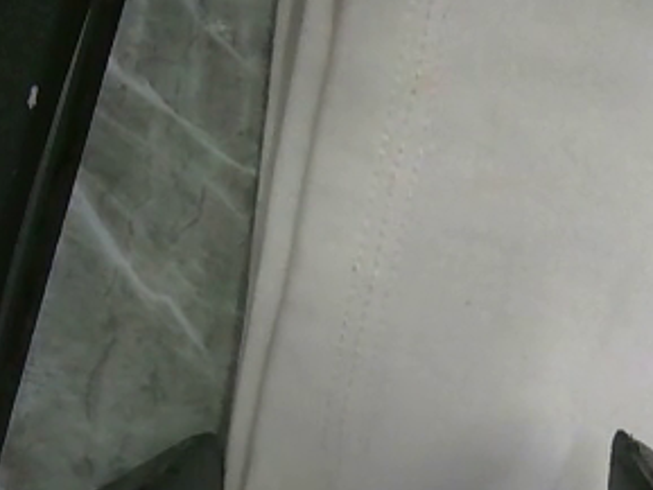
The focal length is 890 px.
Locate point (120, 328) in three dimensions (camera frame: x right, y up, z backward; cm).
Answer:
(-3.4, -1.4, -15.5)

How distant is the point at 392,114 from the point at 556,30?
32 mm

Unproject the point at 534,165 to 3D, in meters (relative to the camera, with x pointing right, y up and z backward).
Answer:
(0.037, 0.014, -0.156)

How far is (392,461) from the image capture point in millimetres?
163

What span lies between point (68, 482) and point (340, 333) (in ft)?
0.177

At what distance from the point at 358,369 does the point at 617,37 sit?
0.242ft

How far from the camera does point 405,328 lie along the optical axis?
0.159 meters

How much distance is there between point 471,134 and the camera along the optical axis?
154 millimetres

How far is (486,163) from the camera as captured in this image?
15.5 cm

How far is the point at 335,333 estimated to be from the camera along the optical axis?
0.517 ft

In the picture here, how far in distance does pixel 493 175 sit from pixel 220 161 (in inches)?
1.83

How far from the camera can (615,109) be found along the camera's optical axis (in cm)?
15.6

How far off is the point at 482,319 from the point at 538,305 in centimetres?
1.1

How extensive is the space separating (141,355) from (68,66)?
4.8 cm

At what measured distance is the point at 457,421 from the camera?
0.533ft

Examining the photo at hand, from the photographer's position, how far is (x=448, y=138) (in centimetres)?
15.4

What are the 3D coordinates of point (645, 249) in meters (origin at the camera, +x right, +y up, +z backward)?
(0.059, -0.001, -0.160)

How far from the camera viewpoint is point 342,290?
0.514 ft
